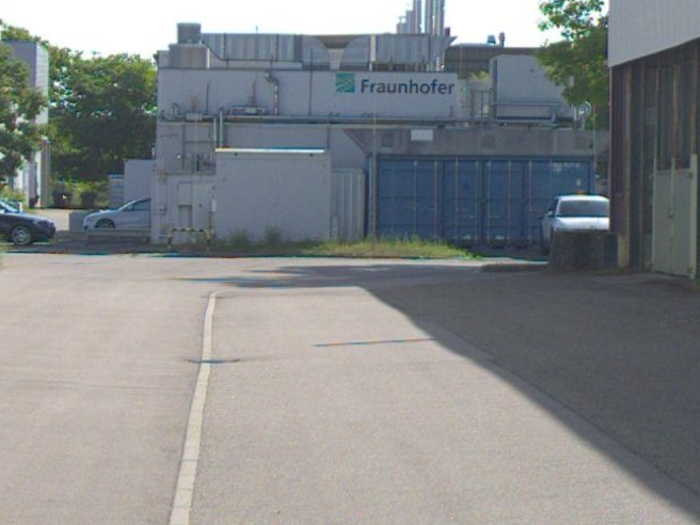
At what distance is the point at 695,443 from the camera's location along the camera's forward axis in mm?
21716

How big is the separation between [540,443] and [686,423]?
194 centimetres

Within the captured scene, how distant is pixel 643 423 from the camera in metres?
23.7

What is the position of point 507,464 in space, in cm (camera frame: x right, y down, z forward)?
(88, 113, 2055)

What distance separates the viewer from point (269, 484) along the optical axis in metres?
19.7

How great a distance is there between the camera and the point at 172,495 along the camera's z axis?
19.0 metres

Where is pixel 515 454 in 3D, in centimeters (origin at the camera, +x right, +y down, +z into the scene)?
(97, 111, 2145)

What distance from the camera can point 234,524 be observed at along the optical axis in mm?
17490

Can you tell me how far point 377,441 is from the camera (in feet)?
74.4

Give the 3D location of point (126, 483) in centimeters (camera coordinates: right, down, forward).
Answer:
(-120, 118, 1956)

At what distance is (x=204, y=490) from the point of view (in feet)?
63.4

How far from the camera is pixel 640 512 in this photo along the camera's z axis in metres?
17.4

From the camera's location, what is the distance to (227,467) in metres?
20.8
